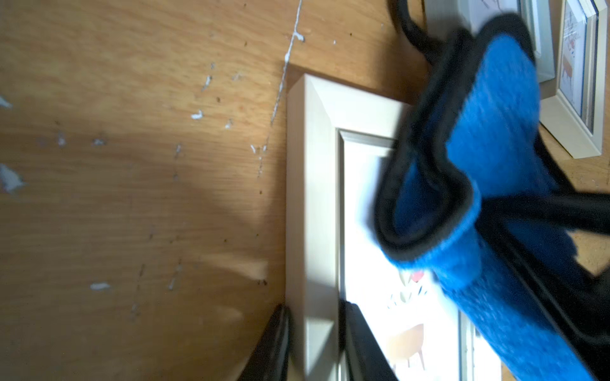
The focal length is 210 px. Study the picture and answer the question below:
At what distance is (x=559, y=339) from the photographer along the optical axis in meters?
0.09

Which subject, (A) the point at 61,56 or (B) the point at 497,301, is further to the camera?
(B) the point at 497,301

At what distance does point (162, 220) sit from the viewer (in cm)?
7.8

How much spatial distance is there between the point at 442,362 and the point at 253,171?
14.7cm

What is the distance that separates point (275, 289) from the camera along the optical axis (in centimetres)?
9.6

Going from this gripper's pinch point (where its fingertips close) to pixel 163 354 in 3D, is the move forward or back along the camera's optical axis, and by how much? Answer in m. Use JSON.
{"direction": "back", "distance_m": 0.018}

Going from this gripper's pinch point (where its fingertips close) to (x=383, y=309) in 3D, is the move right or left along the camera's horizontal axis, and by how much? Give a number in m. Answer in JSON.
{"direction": "right", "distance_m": 0.036}

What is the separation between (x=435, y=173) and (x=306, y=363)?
88mm

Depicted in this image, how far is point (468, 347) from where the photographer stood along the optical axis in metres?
0.13

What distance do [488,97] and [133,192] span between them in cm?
15.1

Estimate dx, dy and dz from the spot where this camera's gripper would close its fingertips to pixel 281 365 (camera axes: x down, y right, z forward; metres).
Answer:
(0.004, -0.010, -0.024)

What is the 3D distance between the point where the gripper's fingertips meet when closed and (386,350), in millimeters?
46

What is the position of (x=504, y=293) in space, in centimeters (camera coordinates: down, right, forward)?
(4.5, 9.2, 10.0)

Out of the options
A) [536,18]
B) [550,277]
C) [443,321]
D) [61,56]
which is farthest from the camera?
[536,18]

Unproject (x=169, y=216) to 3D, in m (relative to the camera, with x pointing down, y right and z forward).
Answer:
(0.009, -0.052, 0.079)

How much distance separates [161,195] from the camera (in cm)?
7.8

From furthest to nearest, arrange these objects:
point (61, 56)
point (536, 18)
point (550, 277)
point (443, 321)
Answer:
point (536, 18) > point (443, 321) > point (550, 277) > point (61, 56)

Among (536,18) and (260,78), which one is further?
(536,18)

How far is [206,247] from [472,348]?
167 millimetres

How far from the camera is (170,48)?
3.12 inches

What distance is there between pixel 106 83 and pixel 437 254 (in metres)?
0.14

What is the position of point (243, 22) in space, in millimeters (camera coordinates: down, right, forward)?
(-68, -28, 91)

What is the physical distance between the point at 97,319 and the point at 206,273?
0.03m

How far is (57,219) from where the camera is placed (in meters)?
0.07

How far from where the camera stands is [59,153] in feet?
0.22

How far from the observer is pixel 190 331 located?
81 mm
